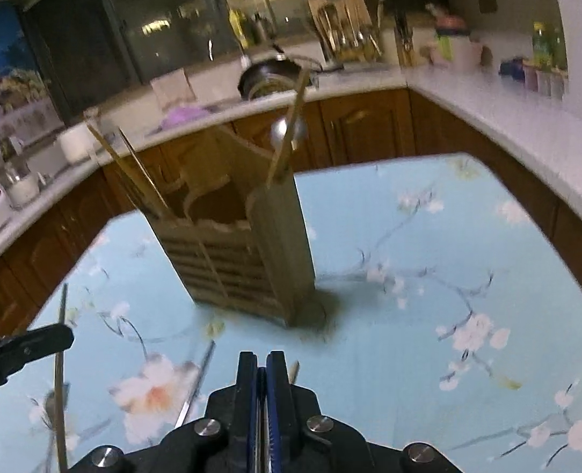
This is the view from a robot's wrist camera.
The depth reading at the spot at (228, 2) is 1556 mm.
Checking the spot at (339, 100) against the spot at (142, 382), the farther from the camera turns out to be the spot at (339, 100).
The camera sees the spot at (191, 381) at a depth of 281 mm.
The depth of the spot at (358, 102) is 1194 mm.
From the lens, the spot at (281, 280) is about 294 mm away.
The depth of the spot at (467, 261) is 328 mm.
